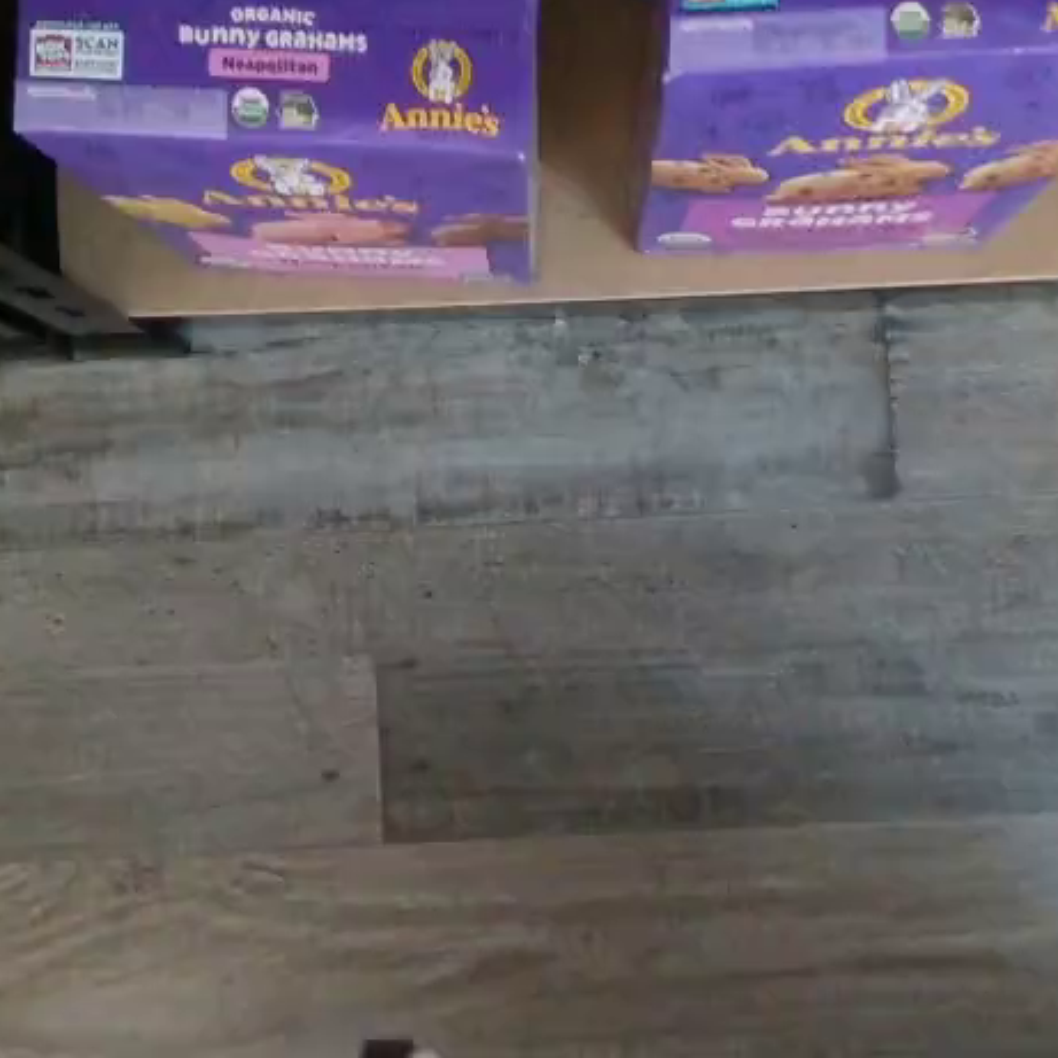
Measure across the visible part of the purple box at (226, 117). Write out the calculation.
Real span ≈ 13.7 cm
Endpoints: (17, 106), (535, 135)
Apparent span = sqrt((535 - 17)^2 + (135 - 106)^2) = 519 px
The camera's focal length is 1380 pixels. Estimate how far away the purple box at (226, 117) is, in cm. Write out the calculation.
Distance = focal length * real span / apparent span = 1380 * 13.7 / 519 = 36.4 cm
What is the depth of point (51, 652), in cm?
63.7
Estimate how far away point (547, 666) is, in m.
0.627
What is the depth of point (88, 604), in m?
0.637
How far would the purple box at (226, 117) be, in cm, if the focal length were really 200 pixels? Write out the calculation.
Distance = focal length * real span / apparent span = 200 * 13.7 / 519 = 5.3 cm
